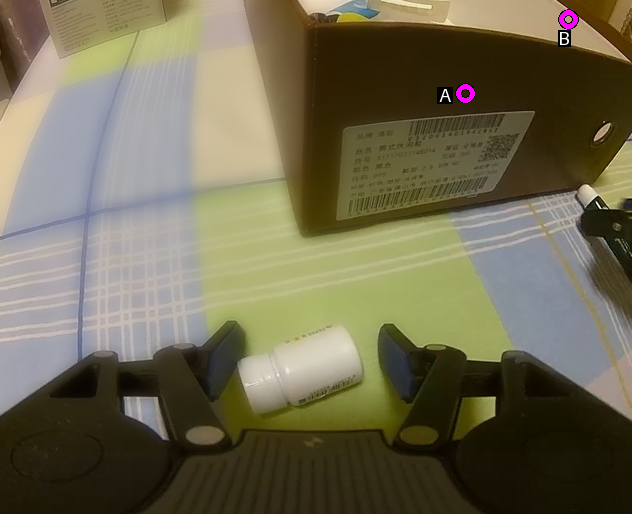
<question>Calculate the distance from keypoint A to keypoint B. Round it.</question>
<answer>about 0.20 meters</answer>
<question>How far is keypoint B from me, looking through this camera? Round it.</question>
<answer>about 0.19 meters</answer>
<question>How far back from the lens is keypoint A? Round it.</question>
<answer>about 0.12 meters</answer>
